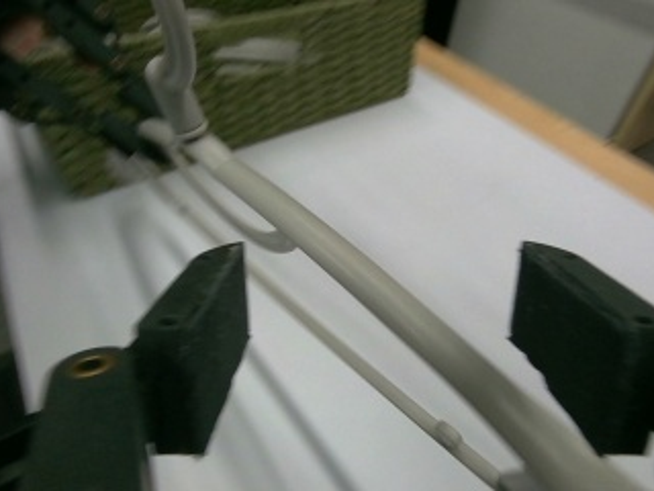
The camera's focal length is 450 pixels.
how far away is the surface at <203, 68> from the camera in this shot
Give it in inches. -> Estimated at 14.7 in.
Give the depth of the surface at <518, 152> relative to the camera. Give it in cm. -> That's 44.9 cm.
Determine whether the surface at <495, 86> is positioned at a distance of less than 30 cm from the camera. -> No.
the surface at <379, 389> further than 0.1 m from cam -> Yes.
